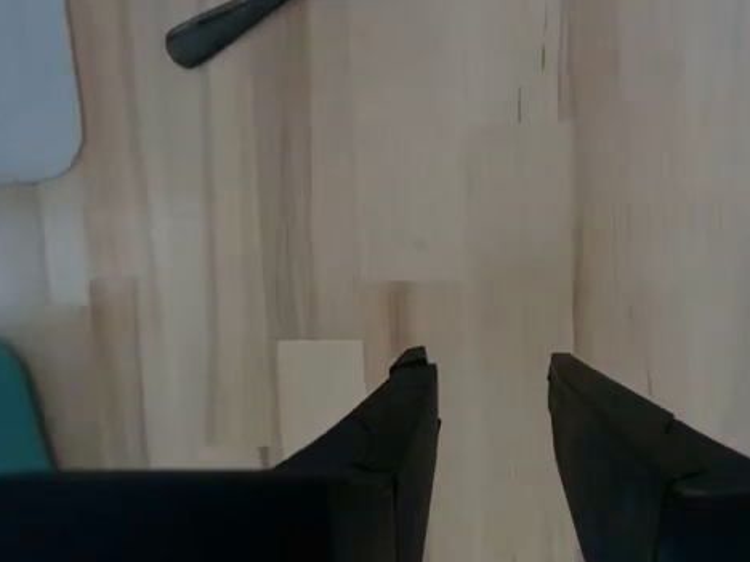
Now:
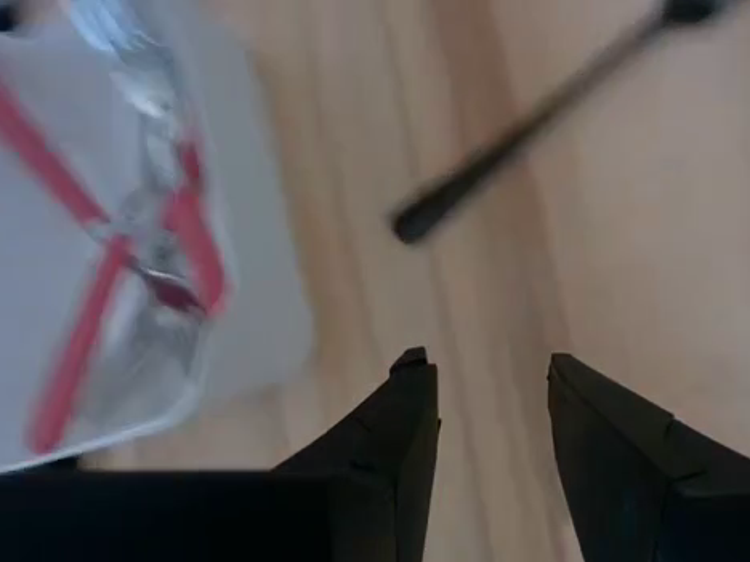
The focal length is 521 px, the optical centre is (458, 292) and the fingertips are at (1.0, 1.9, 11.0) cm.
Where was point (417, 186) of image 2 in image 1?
[200, 13]
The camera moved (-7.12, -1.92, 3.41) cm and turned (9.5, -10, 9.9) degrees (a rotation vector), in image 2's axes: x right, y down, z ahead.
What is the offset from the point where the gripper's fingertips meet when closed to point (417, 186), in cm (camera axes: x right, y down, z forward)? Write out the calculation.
In image 1: (200, 13)
Lens distortion: small
Corrected for the turn = (200, 13) rotated by (-9.5, 10, -9.9) degrees = (286, 164)
Shift in x = 286 − 417 = -131 px
Pixels from centre = 286 − 458 = -172 px
Depth = (focal length × move right − pixels from centre × move ahead) / shift = (521 × (-7.12) − (-172) × 3.41) / (-131) = (-3709.52 − (-586.52)) / (-131) = -3123 / (-131) = 23.8 cm
Right of the camera = (x − centre x) × depth / focal length = (417 − 458) × 23.8 / 521 = -1.9 cm
Down from the camera = (y − centre y) × depth / focal length = (186 − 292) × 23.8 / 521 = -4.8 cm
Offset = (right, down, depth) − fingertips = (-1.9, -4.8, 23.8) − (1.0, 1.9, 11.0) = (-2.9, -6.7, 12.8) cm
Between the fingers? no
